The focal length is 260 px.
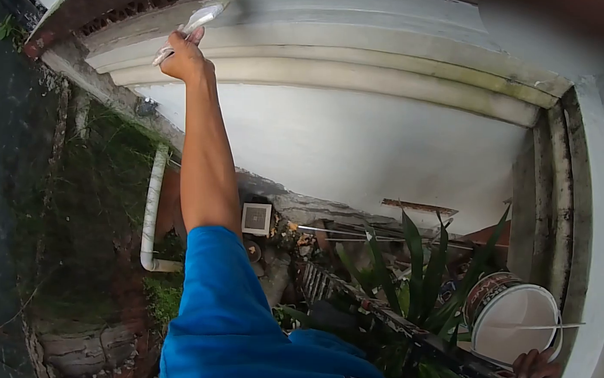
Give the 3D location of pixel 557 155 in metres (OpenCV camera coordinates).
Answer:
(0.569, -0.064, 0.376)

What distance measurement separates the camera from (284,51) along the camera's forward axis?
592 millimetres

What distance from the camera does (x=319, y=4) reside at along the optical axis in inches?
16.98

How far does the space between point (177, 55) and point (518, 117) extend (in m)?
0.809

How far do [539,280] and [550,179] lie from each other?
0.250 meters

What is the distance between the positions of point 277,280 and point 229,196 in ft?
9.043

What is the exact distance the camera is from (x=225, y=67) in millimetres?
740

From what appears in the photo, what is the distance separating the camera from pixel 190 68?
35.6cm

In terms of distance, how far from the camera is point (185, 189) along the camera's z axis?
13.50 inches

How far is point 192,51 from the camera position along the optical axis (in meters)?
0.352

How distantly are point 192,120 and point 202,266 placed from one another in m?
0.210

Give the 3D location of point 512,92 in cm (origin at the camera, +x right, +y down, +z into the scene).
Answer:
(48.2, -21.5, 43.3)

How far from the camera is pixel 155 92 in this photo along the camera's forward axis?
110.5cm

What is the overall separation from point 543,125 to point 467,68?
296 mm

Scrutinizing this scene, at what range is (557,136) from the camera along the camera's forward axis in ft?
1.241

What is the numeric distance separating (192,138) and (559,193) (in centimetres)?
70.7

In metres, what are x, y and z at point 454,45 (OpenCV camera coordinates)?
(0.298, -0.280, 0.398)

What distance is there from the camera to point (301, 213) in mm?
2776
